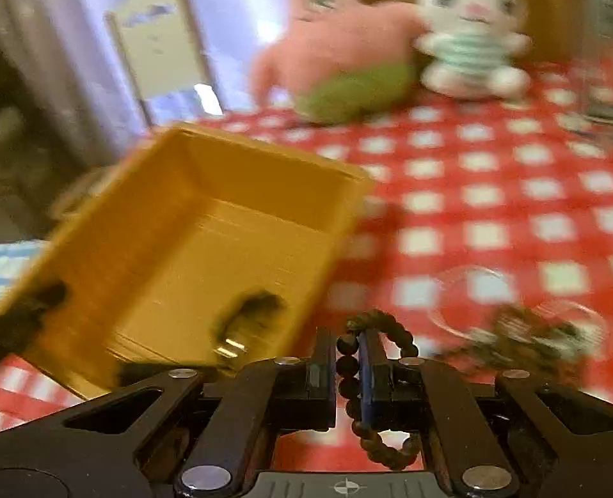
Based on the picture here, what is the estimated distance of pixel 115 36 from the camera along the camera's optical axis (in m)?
1.560

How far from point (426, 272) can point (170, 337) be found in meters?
0.207

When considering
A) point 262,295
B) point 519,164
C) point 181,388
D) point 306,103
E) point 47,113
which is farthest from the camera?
point 47,113

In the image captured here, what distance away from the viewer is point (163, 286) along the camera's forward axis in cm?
40.7

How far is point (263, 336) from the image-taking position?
347 millimetres

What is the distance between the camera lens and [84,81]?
181.4 cm

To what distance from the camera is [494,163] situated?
431mm

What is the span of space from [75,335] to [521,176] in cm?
41.7

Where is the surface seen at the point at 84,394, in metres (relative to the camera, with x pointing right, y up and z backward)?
(-0.137, -0.090, -0.263)

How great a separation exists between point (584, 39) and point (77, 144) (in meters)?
2.268

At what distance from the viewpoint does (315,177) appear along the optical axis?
41.8cm

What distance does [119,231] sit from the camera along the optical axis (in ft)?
1.332

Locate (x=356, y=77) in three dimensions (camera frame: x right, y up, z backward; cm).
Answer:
(5.5, 19.6, -52.1)

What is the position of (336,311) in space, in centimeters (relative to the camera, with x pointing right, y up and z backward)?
(2.3, -4.7, -36.0)

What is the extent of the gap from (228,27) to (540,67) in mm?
1221

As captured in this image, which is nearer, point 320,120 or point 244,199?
point 244,199

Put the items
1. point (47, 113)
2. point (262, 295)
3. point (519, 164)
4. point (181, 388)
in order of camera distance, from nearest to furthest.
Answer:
1. point (181, 388)
2. point (262, 295)
3. point (519, 164)
4. point (47, 113)

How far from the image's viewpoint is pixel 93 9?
1555mm

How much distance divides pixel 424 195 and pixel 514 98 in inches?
7.89

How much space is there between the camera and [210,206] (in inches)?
18.50

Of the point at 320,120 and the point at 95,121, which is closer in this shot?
the point at 320,120

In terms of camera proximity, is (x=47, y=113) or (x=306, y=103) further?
(x=47, y=113)

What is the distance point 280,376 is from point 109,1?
6.103 feet
